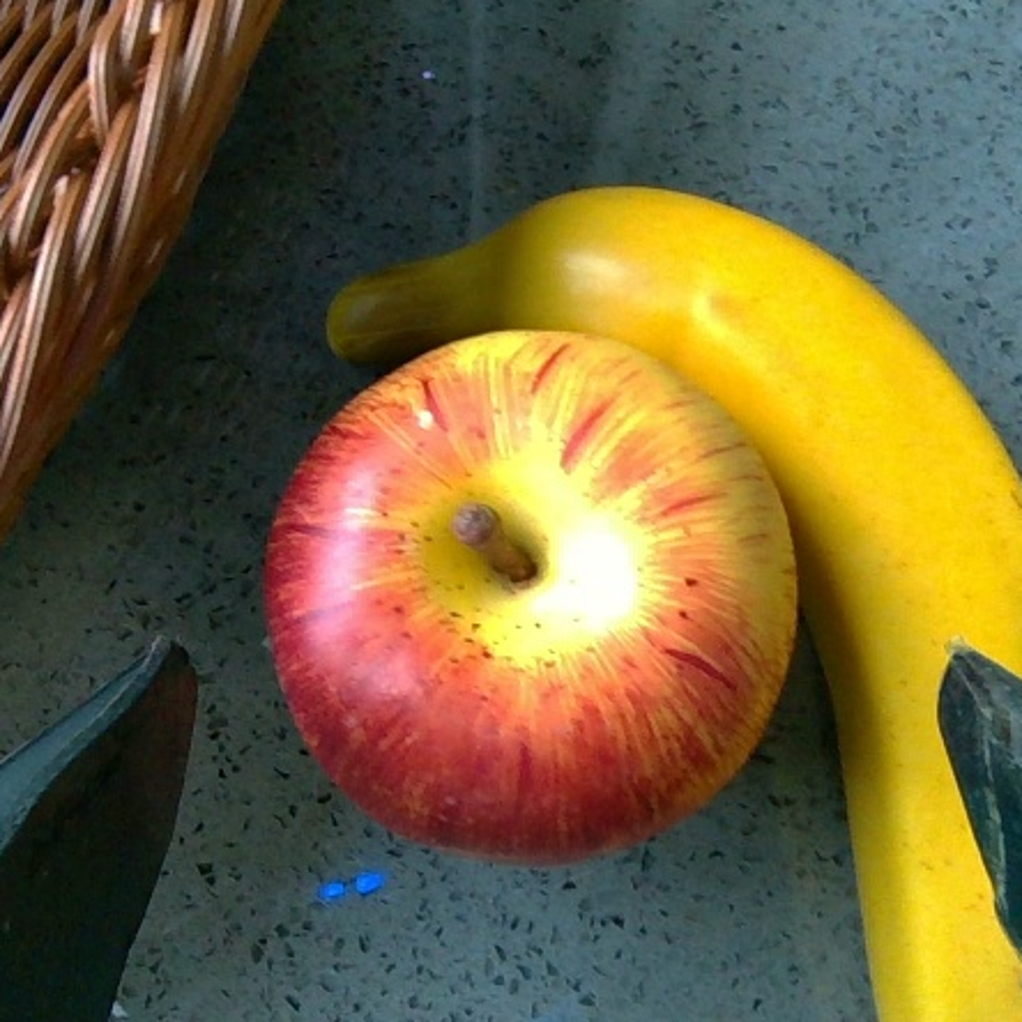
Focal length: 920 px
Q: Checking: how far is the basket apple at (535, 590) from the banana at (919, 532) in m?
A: 0.062 m
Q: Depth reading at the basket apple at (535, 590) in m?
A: 0.117 m
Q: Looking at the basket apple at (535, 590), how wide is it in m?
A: 0.067 m
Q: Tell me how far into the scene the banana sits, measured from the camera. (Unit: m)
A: 0.136 m
